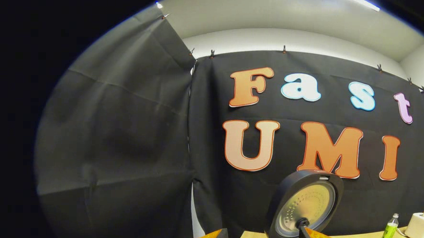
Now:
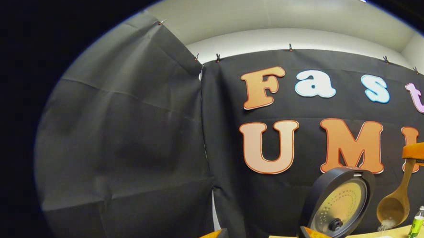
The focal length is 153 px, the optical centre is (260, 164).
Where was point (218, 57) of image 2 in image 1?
[212, 53]
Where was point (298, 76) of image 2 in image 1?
[286, 78]
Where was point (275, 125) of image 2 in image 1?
[257, 125]
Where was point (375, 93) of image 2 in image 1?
[360, 100]
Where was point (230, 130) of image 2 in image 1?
[214, 125]
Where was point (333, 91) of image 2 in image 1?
[318, 95]
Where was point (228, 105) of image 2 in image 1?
[215, 101]
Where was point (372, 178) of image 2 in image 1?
[340, 182]
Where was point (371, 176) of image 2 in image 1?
[339, 180]
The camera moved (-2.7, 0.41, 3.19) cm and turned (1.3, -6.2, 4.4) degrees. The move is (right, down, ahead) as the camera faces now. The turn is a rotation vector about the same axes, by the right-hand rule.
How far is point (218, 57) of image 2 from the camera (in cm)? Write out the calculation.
Match in image 1: (212, 53)
Lens distortion: too large to triangulate
Estimated depth ~ 88.1 cm
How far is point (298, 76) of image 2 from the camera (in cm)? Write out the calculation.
Match in image 1: (286, 78)
Lens distortion: too large to triangulate
Estimated depth ~ 75.1 cm
